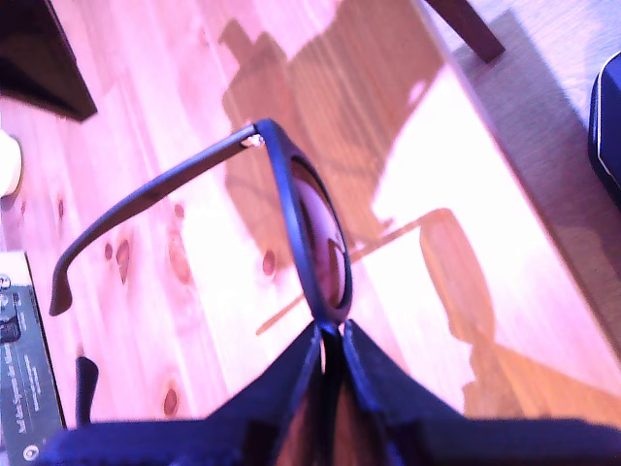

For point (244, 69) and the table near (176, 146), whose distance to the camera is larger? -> table near (176, 146)
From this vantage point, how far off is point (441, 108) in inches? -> 8
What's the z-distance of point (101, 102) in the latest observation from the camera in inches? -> 16
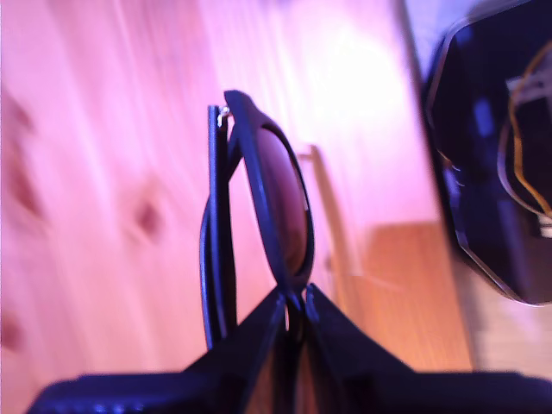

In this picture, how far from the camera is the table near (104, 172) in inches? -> 9
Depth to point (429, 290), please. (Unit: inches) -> 7
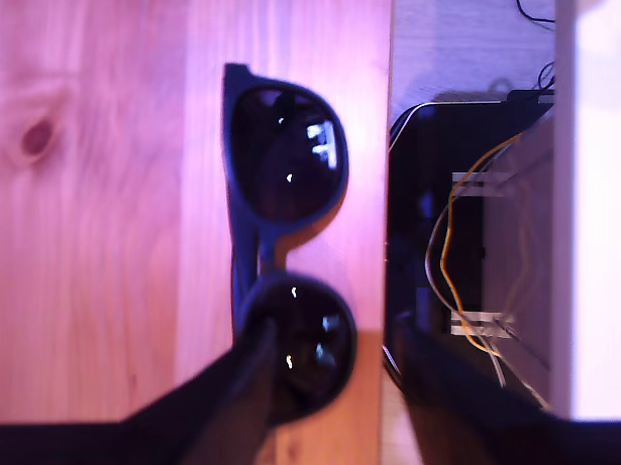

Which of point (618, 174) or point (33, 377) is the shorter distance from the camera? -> point (618, 174)
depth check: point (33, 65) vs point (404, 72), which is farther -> point (404, 72)
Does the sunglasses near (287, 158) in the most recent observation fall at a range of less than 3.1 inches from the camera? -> no
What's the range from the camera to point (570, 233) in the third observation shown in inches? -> 7
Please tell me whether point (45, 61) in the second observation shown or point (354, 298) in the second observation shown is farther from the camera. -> point (45, 61) in the second observation shown
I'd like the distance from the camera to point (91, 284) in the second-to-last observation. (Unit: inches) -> 10
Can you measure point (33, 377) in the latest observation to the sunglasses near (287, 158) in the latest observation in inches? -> 6
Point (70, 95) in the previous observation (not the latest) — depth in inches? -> 9
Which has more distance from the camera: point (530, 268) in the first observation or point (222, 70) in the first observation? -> point (222, 70) in the first observation
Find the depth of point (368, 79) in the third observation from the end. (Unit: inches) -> 9
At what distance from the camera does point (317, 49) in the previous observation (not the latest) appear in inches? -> 7
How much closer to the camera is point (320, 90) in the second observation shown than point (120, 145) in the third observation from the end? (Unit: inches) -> 8
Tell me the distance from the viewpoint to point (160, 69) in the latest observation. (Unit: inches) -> 8
